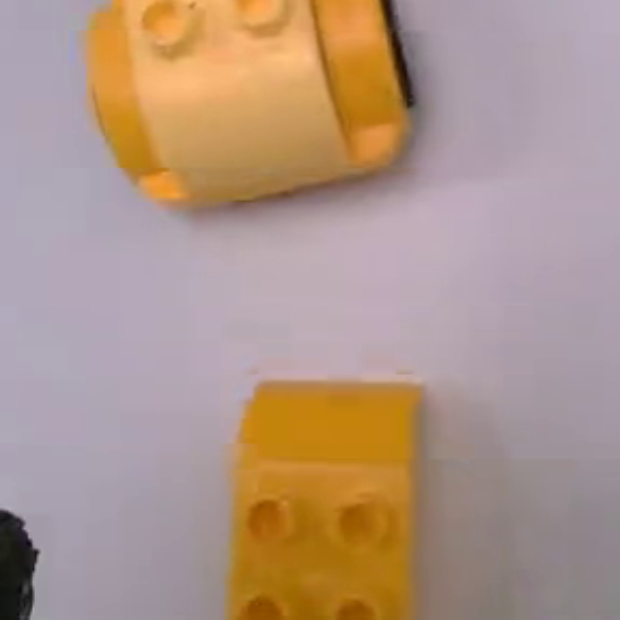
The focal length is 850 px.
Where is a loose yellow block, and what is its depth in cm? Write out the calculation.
Pixel: (326, 584)
Edge pixels: (230, 549), (415, 554)
Apparent size = √((415 - 230)² + (554 - 549)²) = 185 px
Real size ≈ 3.2 cm
Depth = focal length · real size / apparent size = 850 · 3.2 / 185 = 14.7 cm
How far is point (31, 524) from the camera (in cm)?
17.2
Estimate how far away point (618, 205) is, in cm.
17.3
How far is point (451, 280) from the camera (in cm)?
17.4
